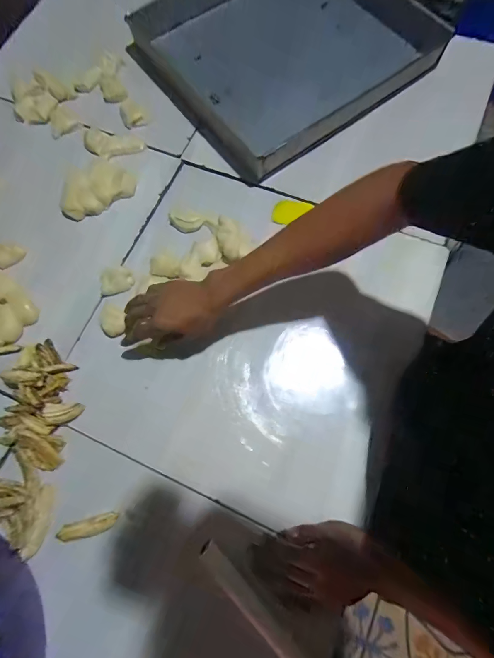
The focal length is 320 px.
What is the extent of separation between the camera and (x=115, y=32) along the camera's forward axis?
0.663 meters

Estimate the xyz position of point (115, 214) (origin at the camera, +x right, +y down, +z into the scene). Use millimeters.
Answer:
(-283, -246, 696)

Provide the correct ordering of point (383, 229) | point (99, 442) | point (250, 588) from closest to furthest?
point (383, 229) → point (250, 588) → point (99, 442)

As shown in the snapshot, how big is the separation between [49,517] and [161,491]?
0.489ft

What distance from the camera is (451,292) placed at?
0.360 meters

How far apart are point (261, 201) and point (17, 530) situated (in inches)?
24.69

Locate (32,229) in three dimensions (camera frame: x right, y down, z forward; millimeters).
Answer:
(-452, -210, 683)

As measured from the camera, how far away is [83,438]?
472mm

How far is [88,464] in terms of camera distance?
1.507ft

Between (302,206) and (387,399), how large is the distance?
1.138 feet

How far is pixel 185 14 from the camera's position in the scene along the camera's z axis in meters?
0.555

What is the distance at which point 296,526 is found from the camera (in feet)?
1.354

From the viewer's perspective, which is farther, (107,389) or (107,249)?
(107,249)

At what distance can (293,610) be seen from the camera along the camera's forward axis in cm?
37.9

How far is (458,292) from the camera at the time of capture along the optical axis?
0.355 meters

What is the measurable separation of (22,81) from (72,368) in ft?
2.050

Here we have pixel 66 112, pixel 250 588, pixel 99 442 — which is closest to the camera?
pixel 250 588

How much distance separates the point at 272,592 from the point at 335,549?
91 millimetres

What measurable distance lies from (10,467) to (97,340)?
0.210 metres

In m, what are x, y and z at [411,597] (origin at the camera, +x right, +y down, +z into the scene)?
(0.178, 0.291, 0.351)

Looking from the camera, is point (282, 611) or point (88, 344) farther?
point (88, 344)

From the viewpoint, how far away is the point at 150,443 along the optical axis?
46.6 cm

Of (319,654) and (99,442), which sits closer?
(319,654)
